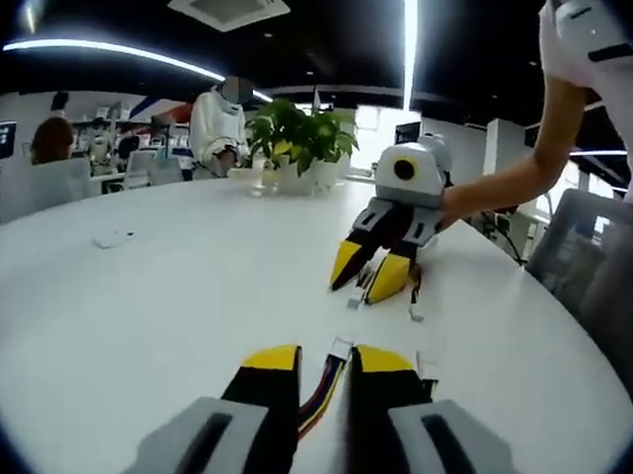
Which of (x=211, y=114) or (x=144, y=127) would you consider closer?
(x=211, y=114)

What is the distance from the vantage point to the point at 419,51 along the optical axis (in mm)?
2404

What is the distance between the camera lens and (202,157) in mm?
1239

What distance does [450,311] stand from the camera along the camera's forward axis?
17.6cm

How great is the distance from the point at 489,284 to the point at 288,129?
0.668m

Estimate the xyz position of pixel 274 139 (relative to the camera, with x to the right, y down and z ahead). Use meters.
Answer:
(-0.133, -0.302, 0.690)

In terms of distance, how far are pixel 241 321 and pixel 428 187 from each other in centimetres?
22.0

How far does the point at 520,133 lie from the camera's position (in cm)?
319.7

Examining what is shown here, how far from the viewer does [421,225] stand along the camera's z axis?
0.233 meters

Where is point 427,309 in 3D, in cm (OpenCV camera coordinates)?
(9.4, 6.2, 17.9)

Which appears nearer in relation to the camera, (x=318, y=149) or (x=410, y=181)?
(x=410, y=181)

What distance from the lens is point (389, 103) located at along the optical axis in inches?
182.91

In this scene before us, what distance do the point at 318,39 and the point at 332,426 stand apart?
3970 mm

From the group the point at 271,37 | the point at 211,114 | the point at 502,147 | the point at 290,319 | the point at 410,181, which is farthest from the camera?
the point at 502,147

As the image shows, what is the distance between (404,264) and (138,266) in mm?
263

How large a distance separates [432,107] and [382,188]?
5.376 m

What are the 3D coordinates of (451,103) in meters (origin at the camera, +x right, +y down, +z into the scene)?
(2.738, -2.764, 3.746)

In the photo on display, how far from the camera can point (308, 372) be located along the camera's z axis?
0.375 ft

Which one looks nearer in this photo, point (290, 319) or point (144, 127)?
point (290, 319)

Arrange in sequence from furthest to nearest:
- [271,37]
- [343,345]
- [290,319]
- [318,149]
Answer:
[271,37] > [318,149] > [290,319] > [343,345]

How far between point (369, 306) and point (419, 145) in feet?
0.638

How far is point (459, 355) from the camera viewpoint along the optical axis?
0.122 metres

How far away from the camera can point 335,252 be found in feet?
0.975
